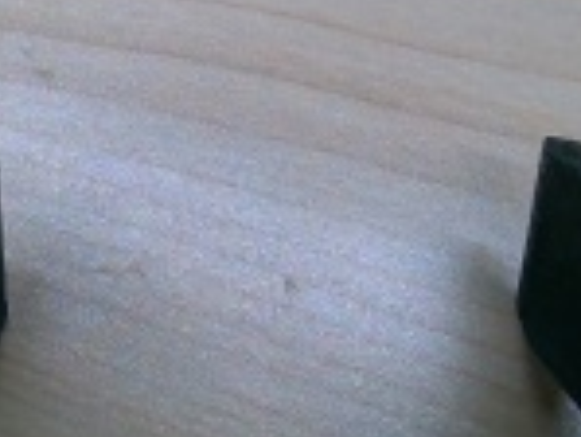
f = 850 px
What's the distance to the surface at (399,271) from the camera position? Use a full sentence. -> The distance between the lens and the surface at (399,271) is 11.2 cm.
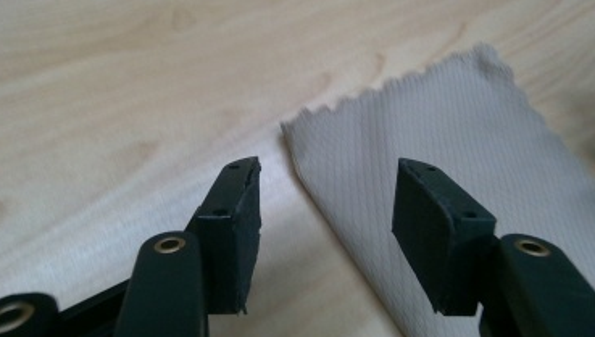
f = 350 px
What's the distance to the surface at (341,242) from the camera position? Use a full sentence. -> The distance between the lens and the surface at (341,242) is 12.8 cm.
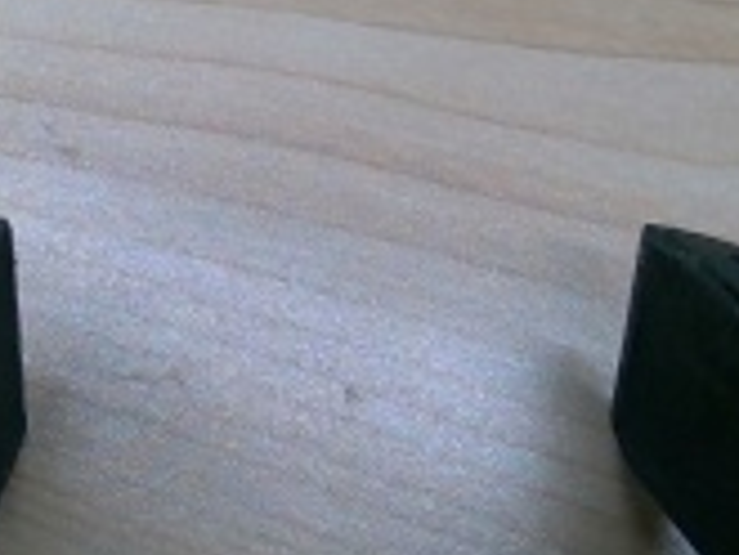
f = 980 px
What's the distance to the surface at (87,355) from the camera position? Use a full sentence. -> The distance between the lens and the surface at (87,355) is 10.7 cm.
